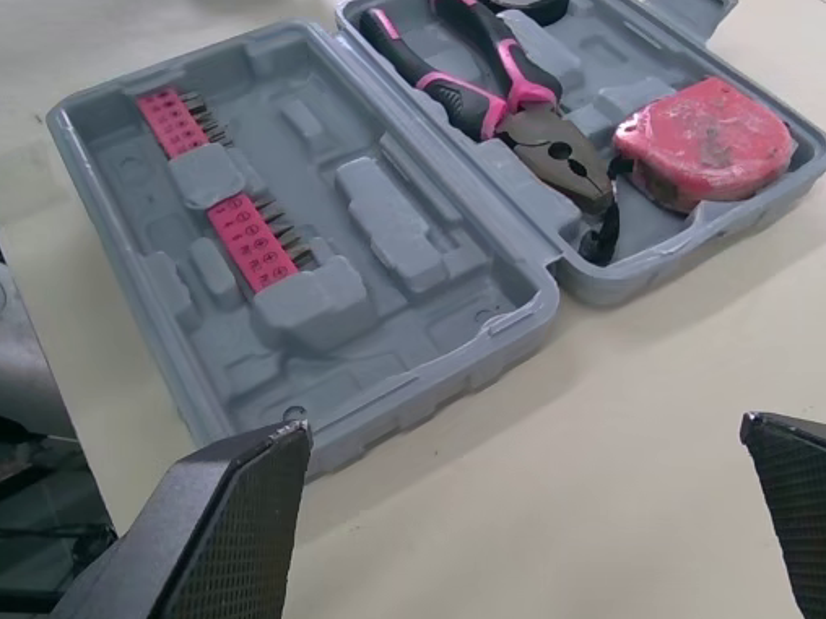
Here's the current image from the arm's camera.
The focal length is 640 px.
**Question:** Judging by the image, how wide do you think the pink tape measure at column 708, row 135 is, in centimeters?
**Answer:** about 5.9 centimeters

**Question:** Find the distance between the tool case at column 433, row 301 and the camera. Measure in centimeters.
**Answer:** about 21.7 centimeters

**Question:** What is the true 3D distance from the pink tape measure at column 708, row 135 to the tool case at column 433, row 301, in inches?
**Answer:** about 4.9 inches

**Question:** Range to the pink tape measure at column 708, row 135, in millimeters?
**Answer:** about 242 millimeters

